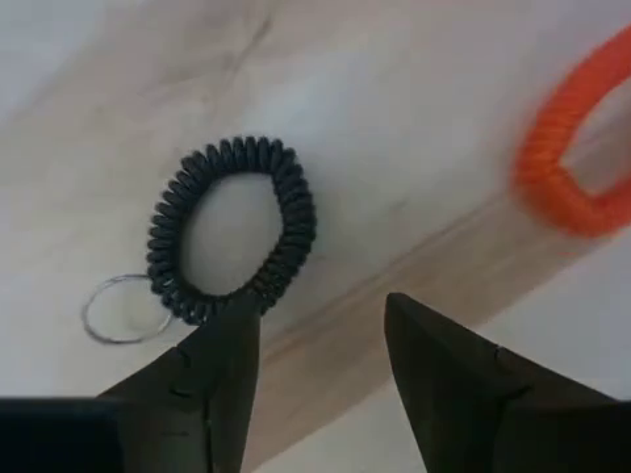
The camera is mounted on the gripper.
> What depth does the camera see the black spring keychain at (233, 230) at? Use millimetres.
119mm
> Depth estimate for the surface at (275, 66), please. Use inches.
4.6in
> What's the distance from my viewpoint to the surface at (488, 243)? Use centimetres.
12.2cm
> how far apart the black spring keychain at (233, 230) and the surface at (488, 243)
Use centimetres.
7.2cm
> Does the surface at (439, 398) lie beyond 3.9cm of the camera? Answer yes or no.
yes
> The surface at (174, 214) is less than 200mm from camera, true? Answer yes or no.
yes
